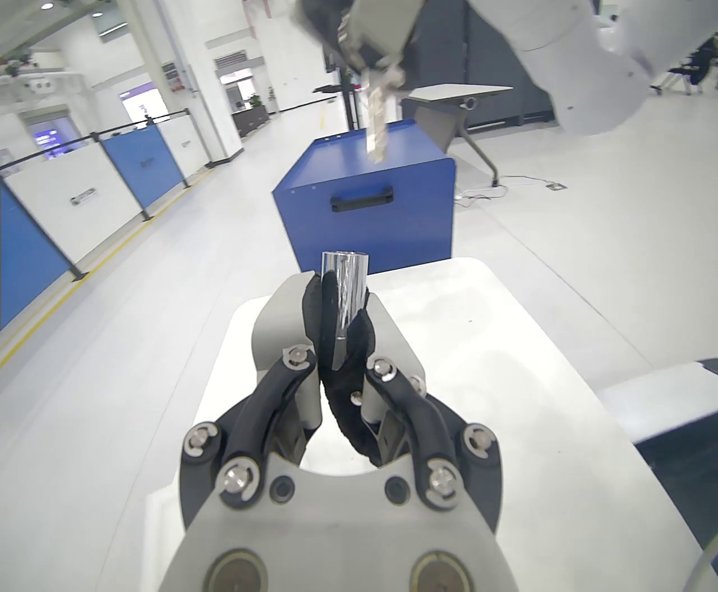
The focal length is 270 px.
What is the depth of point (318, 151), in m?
0.967
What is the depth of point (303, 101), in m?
5.866
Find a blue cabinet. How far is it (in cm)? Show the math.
Position in the image: (363, 208)
Endpoints: (282, 219), (454, 183)
Size in the image = sqrt((454 - 282)^2 + (219 - 183)^2) = 176 px
Actual size: about 40.3 cm
Distance = focal length * actual size / size in the image = 270 * 40.3 / 176 = 61.8 cm
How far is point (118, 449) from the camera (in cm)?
112.9
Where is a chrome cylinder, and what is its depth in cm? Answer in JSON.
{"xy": [345, 282], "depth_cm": 11.1}
